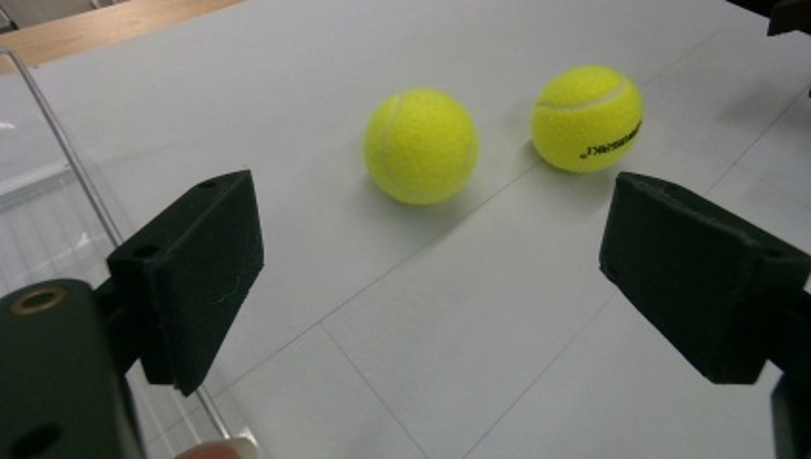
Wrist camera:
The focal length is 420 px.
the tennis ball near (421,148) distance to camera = 8.4 inches
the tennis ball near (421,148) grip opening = 2.4 inches
